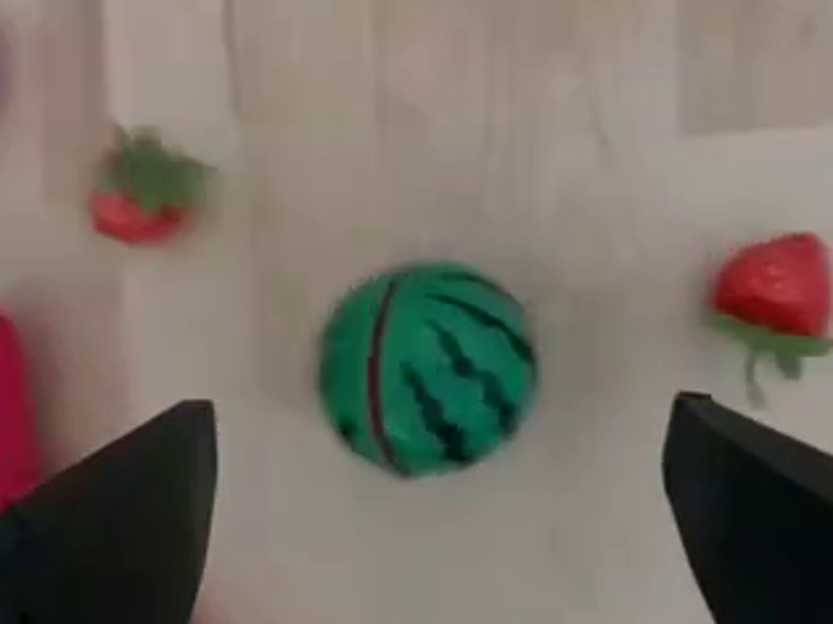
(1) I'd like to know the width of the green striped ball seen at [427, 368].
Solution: 59 mm.
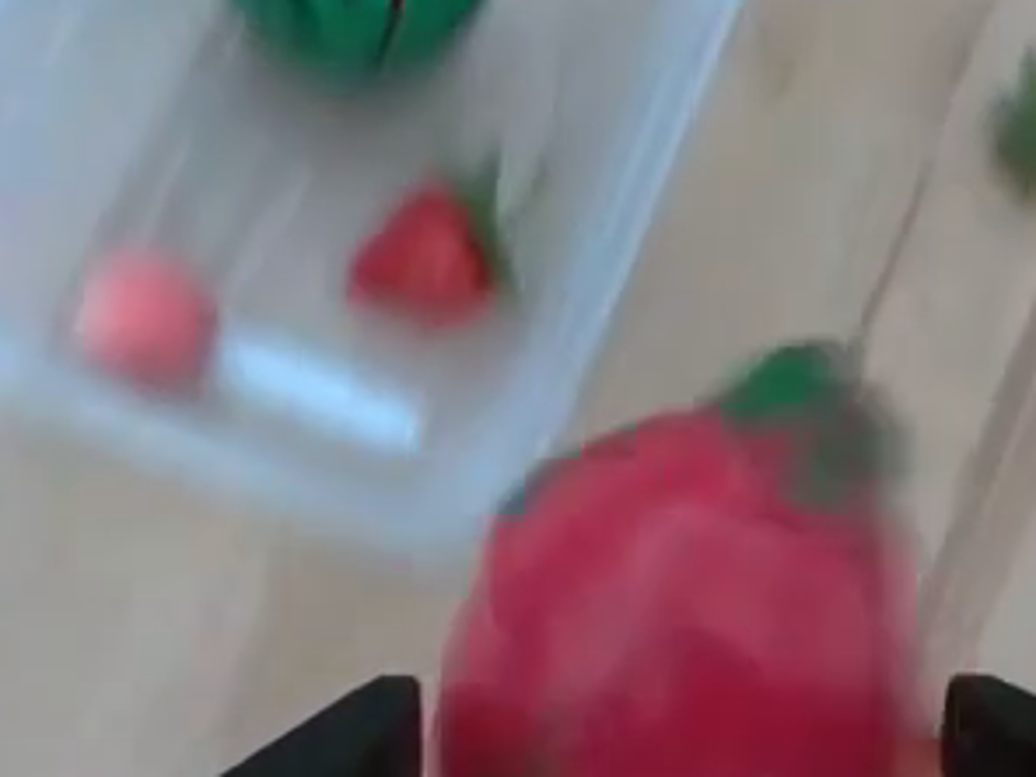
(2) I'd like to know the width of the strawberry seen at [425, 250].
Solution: 36 mm.
